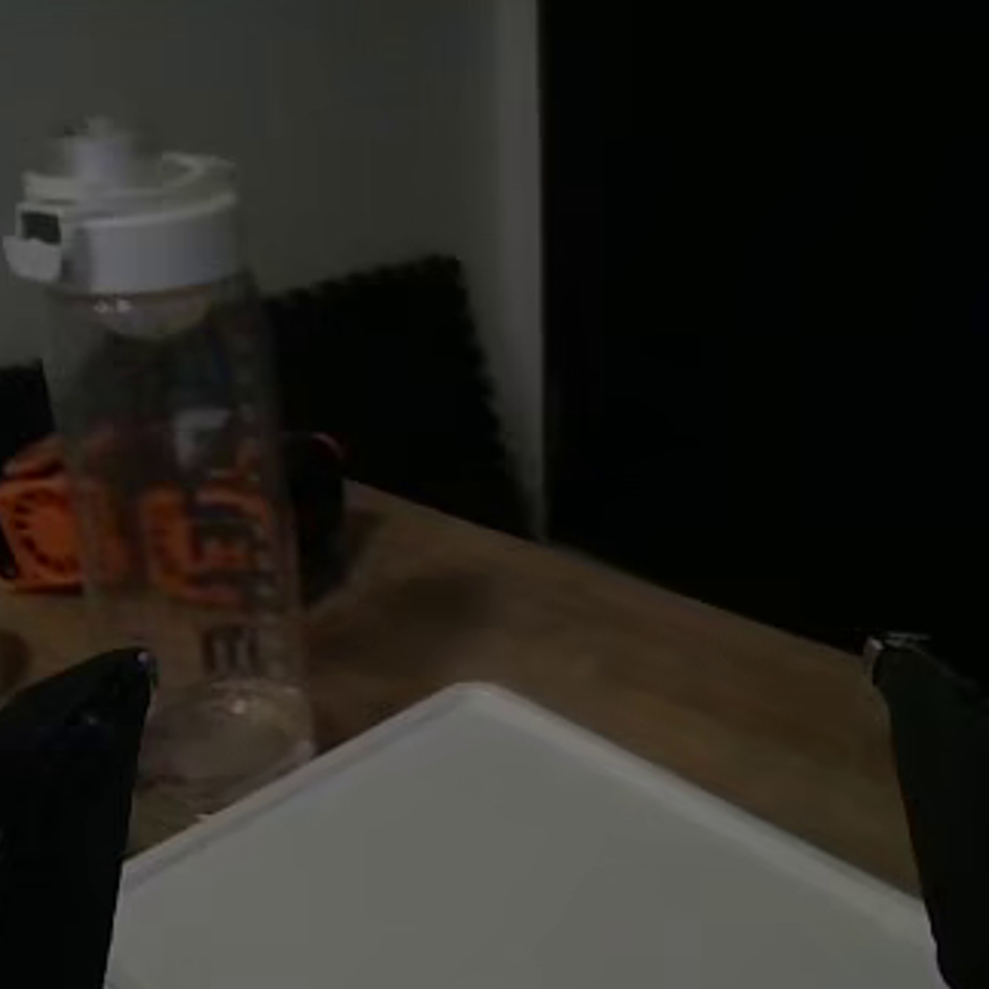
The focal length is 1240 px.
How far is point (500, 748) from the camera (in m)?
0.445
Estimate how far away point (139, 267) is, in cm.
38.4
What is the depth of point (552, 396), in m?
1.221
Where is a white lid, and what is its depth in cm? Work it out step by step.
Location: (124, 221)
Endpoints: (19, 206), (234, 206)
Size in the image = 234 - 19 = 215 px
Real size ≈ 6.7 cm
Distance from the camera = focal length * real size / size in the image = 1240 * 6.7 / 215 = 38.6 cm
